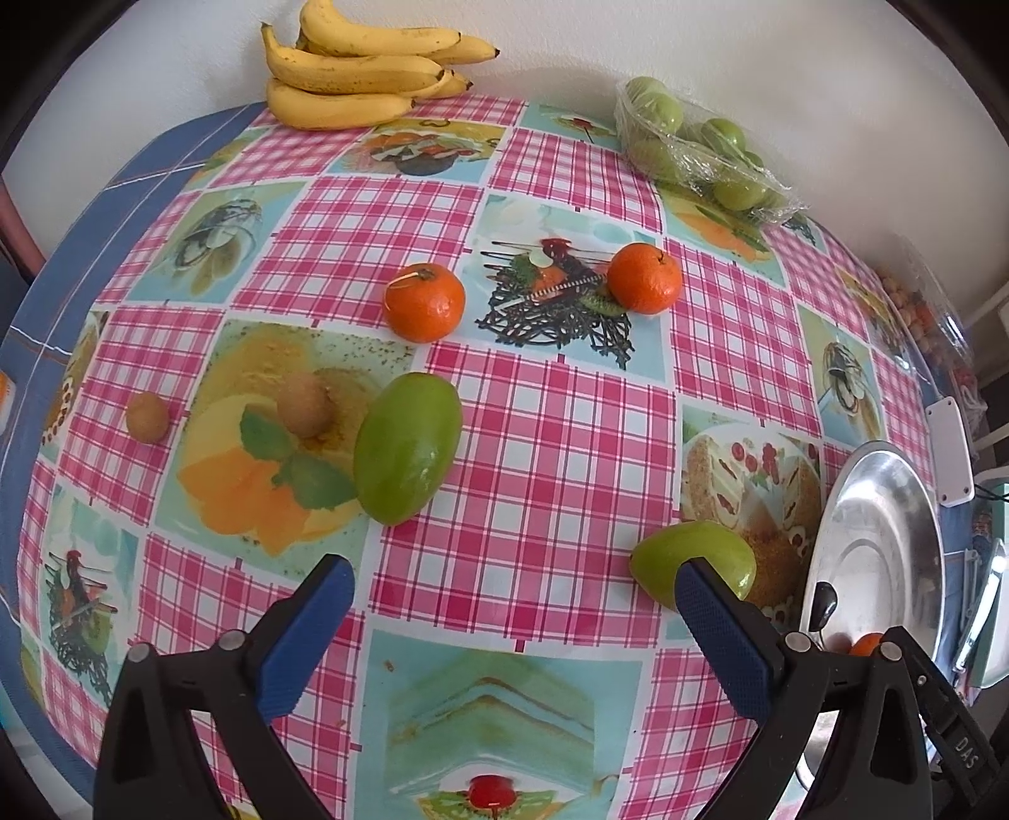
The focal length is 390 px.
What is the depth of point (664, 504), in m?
0.167
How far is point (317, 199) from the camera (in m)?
0.198
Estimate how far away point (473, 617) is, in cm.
14.1
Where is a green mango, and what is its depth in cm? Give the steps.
Location: (411, 428)
Endpoints: (370, 516), (439, 377)
Span in pixels = √((439 - 370)² + (516 - 377)²) = 155 px
Real span ≈ 5.6 cm
Depth = focal length · real span / span in pixels = 390 · 5.6 / 155 = 14.1 cm
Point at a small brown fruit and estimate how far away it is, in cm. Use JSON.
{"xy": [306, 411], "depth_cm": 13.7}
